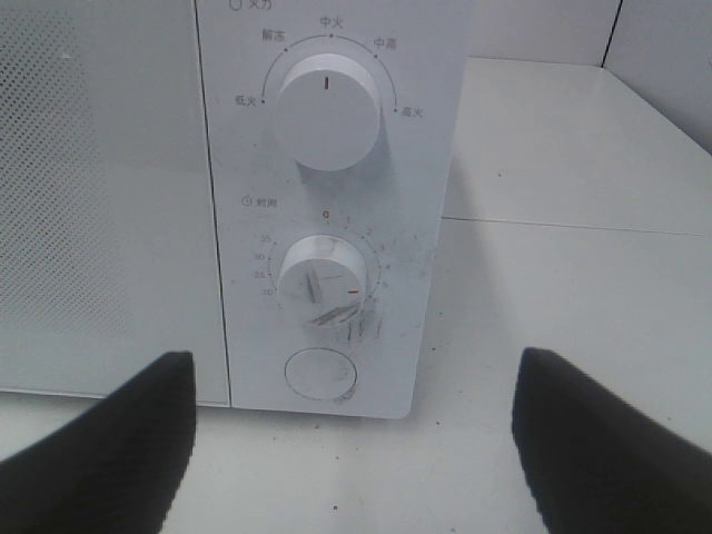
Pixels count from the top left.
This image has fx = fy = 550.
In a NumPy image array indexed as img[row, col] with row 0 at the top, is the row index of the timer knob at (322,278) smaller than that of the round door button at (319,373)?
yes
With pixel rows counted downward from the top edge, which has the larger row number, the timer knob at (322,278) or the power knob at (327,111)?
the timer knob
